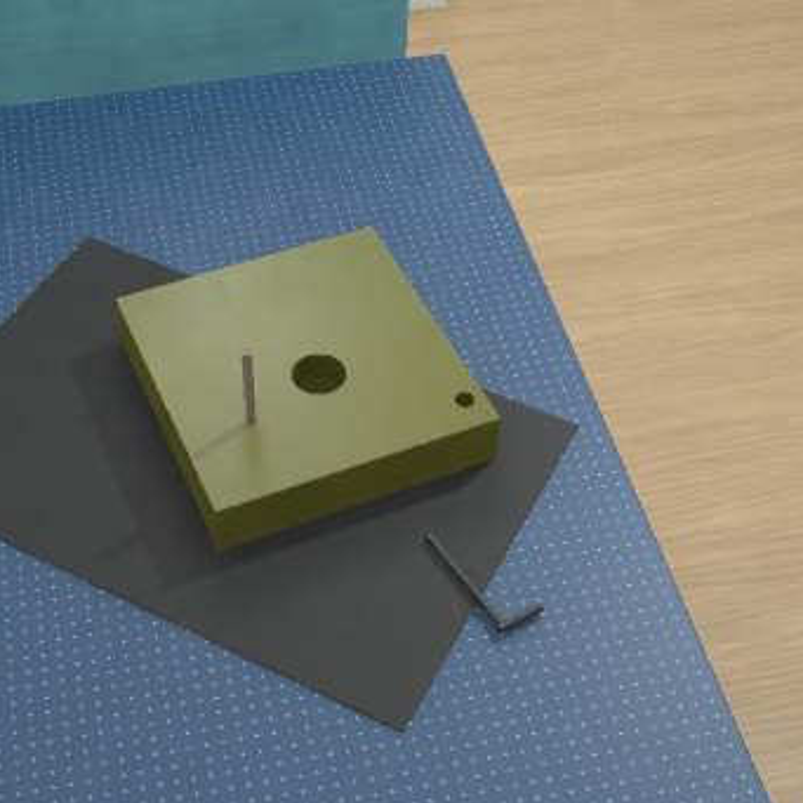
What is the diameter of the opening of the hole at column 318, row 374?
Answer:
About 3.4 cm.
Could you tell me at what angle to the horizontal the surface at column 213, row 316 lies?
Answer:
About 0°.
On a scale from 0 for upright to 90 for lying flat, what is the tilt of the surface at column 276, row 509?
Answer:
About 0°.
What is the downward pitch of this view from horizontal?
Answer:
About 48°.
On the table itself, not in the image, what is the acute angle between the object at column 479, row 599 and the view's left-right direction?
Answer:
About 56°.
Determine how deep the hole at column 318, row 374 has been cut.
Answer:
About 2.0 cm.
